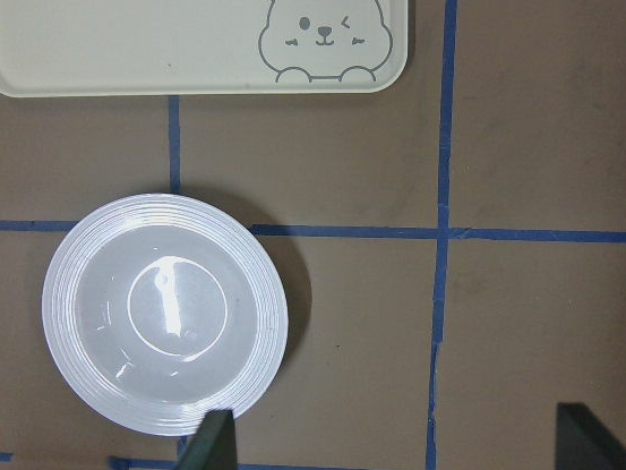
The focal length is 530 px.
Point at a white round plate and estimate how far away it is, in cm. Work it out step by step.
Position in the image: (165, 313)
Opposite edges: (52, 355), (275, 271)
Size in pixels = √((275 − 52)² + (355 − 271)²) = 238 px
True size ≈ 22.1 cm
Depth = focal length × true size ÷ size in pixels = 530 × 22.1 ÷ 238 = 49.2 cm
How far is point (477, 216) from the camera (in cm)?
47.5
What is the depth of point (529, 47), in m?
0.452
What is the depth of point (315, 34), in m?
0.457
